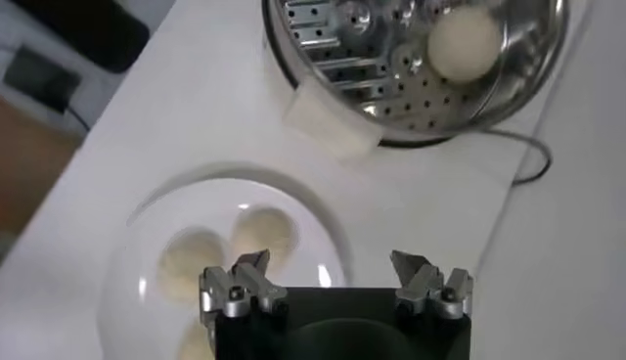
(1) From the camera, how far is the spot at <104, 148>? No need to be exact. Write numbers in words.
Solution: Forty-one centimetres
(2) Find out if the spot at <494, 159> is farther than 100 centimetres from the camera
Solution: No
(3) i need the depth for the spot at <285, 216>
No need to be exact. Write numbers in words.
Solution: Forty-three centimetres
(4) What's the depth to the spot at <254, 283>? No need to be exact. Write numbers in words.
Solution: Sixteen centimetres
(5) Range to the spot at <305, 113>? No need to be exact. Write numbers in words.
Solution: Forty centimetres
(6) The spot at <113, 235> — depth? No need to be exact. Write numbers in words.
Solution: Forty centimetres
(7) How much distance lies between the spot at <254, 283> and the spot at <113, 235>, point to point? No need to be exact. Write numbers in words.
Solution: Thirty-four centimetres
